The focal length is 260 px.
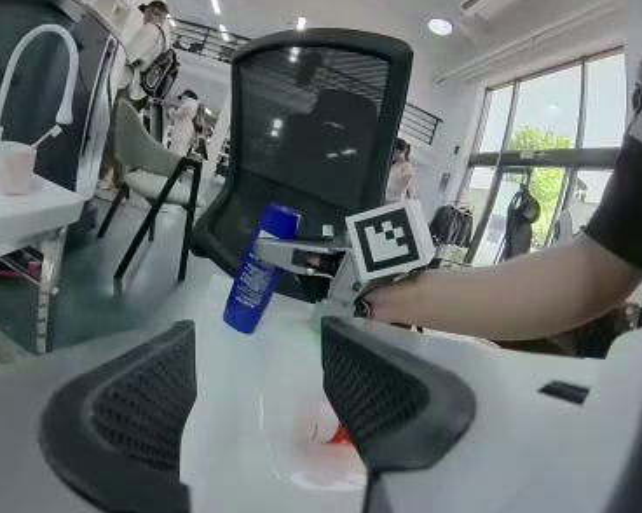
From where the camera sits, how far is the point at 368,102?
1.370 ft

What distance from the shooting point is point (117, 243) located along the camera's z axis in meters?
1.193

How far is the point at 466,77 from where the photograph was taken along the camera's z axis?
5.193m

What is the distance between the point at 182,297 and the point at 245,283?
0.967 m

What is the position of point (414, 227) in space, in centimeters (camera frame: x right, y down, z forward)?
(8.9, -2.5, 25.3)

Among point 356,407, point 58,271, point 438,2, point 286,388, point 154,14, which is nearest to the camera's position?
point 356,407

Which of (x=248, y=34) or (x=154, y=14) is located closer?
(x=154, y=14)

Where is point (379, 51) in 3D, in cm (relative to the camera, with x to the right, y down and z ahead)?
(11.3, -32.4, 35.4)

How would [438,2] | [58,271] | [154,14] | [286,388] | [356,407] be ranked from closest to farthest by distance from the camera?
[356,407], [286,388], [58,271], [154,14], [438,2]

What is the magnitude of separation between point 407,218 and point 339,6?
21.877ft

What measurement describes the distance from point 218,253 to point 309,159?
1.038ft

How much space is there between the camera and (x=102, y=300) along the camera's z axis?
0.802 metres

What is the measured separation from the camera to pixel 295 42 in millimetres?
408

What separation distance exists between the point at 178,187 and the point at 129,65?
4.247ft

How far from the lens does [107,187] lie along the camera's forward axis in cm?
163.8

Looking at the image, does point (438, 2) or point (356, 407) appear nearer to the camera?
point (356, 407)

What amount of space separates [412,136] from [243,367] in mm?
6895

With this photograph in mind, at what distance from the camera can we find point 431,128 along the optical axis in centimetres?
601.4

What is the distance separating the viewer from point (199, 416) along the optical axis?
0.209m

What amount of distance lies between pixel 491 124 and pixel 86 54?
6.975 metres

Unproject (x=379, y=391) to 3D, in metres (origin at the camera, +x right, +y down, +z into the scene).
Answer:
(0.018, 0.039, 0.078)

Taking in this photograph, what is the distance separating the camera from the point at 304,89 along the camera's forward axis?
46.7 centimetres

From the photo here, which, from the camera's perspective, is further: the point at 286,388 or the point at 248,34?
the point at 248,34
